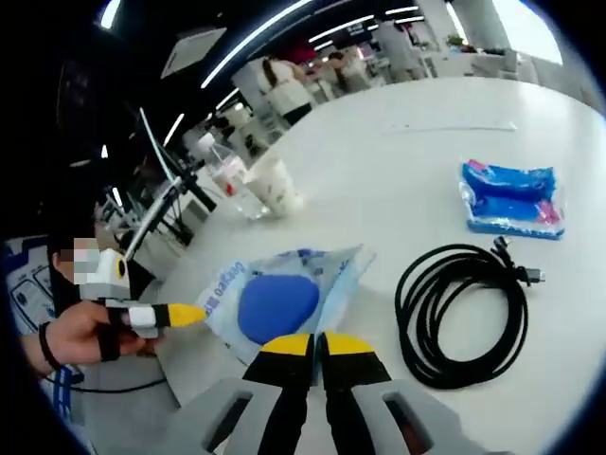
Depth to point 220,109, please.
3535 millimetres

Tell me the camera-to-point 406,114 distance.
369 millimetres

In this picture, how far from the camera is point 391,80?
1888 millimetres

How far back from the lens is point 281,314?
162 millimetres

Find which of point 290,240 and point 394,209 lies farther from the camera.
Point 290,240

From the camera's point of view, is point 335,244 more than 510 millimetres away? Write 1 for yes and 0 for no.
0

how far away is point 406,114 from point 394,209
325 millimetres

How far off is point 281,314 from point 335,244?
101 millimetres

